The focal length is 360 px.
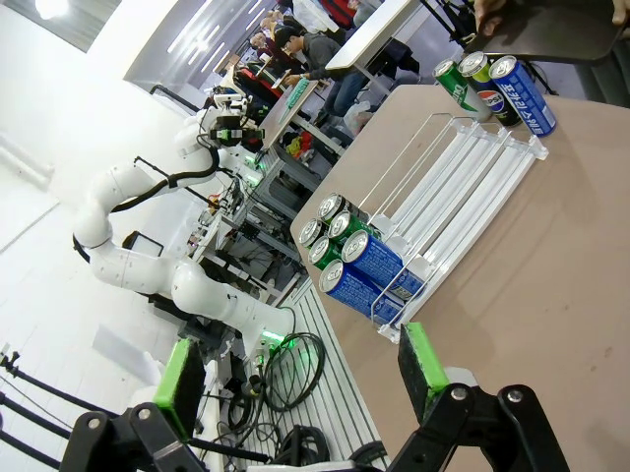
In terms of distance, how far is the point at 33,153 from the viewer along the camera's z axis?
10.726ft

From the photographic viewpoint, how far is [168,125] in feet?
12.346

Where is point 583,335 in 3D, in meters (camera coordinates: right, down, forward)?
(0.282, 0.096, 0.293)

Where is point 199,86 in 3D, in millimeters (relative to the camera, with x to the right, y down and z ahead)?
(-1861, -2559, 5167)

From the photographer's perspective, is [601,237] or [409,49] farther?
[409,49]

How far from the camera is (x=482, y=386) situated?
0.367 m

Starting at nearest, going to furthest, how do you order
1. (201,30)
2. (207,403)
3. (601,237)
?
1. (601,237)
2. (207,403)
3. (201,30)

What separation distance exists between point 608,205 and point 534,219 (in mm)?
113

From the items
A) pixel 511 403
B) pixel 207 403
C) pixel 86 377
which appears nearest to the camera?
pixel 511 403

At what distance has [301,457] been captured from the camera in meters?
0.707

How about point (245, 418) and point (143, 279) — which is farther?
point (245, 418)

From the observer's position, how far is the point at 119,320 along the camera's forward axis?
3103 mm

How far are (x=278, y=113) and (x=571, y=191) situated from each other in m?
2.624

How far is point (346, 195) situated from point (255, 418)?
68.9 cm

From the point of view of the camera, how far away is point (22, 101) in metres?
2.944

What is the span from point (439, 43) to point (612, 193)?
349.7 centimetres

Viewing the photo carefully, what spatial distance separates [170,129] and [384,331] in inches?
157.56

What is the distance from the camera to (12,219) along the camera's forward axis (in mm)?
2765

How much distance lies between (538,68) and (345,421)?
7.216ft

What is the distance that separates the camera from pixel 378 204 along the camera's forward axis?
780 mm

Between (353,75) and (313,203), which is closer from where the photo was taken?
(313,203)

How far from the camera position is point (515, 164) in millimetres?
488

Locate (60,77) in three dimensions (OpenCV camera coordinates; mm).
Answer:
(-2921, -1929, 3033)
